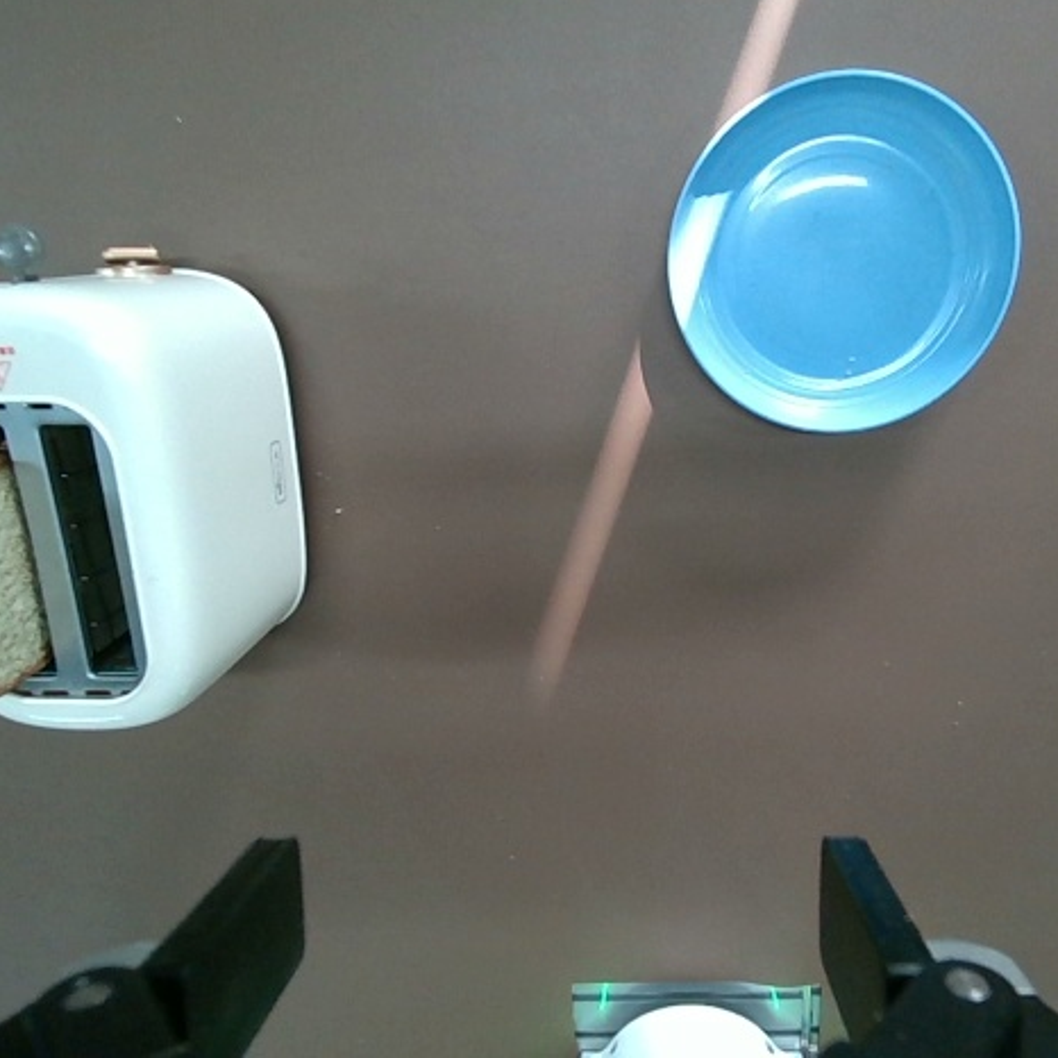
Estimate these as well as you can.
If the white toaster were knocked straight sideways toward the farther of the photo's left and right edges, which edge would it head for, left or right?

Right

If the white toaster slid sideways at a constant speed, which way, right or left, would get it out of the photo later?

Right

